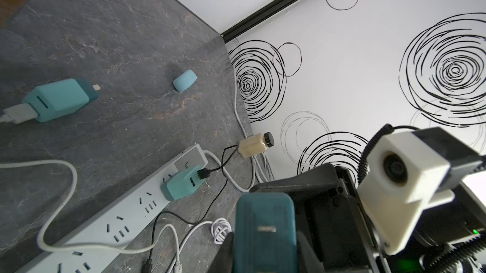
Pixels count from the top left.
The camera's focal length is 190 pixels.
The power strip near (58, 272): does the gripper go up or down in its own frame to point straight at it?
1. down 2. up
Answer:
1
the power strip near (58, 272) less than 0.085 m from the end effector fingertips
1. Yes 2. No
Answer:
2
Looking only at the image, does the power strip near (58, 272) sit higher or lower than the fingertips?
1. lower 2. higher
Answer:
1
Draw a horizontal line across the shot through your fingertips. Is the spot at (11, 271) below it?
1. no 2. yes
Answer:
2
